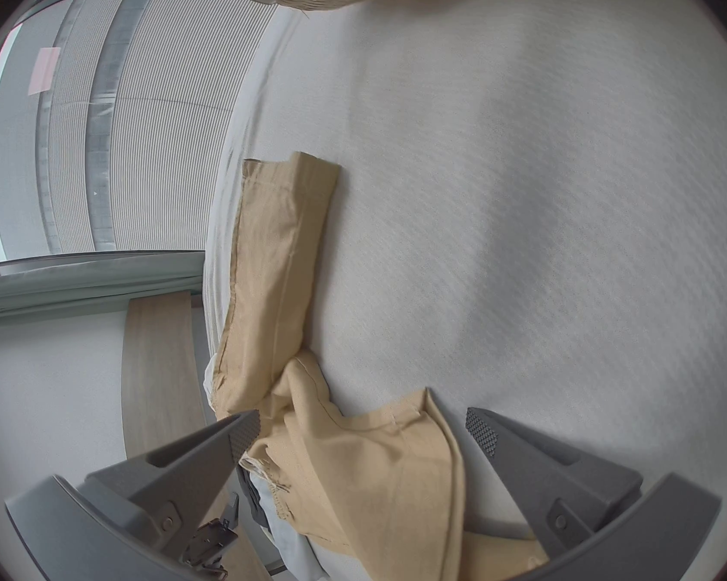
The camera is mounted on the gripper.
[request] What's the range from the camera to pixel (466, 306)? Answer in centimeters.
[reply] 7.1 centimeters
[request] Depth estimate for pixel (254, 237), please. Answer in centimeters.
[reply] 24.0 centimeters
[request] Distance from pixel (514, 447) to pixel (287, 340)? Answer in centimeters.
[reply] 13.6 centimeters
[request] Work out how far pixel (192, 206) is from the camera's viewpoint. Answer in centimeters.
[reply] 93.9 centimeters
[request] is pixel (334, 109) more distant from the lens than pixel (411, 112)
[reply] Yes
